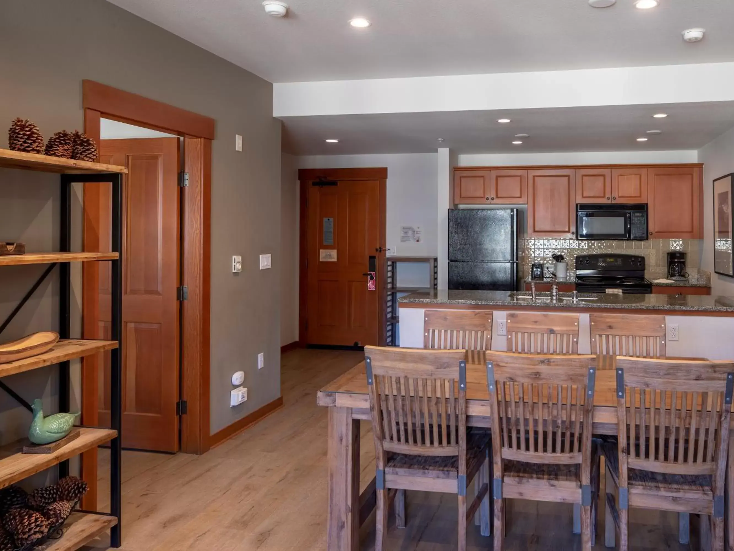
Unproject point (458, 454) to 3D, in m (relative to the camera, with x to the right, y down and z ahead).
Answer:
(0.35, 0.69, 2.46)

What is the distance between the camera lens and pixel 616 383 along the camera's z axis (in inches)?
94.8

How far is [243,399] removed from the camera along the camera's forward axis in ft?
14.7

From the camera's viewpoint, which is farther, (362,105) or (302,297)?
(302,297)

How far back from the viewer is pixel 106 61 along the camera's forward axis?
310 centimetres

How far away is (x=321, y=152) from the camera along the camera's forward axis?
7.18 m

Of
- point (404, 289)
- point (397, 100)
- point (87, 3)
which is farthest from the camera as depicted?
point (404, 289)

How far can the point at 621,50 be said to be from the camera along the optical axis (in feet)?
12.7

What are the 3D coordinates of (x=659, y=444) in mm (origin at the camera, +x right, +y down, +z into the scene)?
(1069, 617, 2332)

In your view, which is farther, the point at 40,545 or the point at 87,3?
the point at 87,3

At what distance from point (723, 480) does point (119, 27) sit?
332cm

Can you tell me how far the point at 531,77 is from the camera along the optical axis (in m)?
4.44

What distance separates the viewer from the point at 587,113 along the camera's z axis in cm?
462

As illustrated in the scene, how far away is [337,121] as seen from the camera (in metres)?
5.13

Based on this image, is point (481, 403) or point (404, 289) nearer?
point (481, 403)

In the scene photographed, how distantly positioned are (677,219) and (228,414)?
4.80m

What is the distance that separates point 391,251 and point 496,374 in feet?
16.7

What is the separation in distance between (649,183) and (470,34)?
3.68m

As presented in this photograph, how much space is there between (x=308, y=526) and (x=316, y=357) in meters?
4.21

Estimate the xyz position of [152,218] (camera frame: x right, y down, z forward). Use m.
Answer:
(-1.33, -0.35, 3.96)

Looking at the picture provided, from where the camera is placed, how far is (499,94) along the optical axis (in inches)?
176

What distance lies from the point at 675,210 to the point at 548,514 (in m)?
4.34

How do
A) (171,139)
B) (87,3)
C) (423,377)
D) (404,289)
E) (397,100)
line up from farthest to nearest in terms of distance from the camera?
(404,289), (397,100), (171,139), (87,3), (423,377)
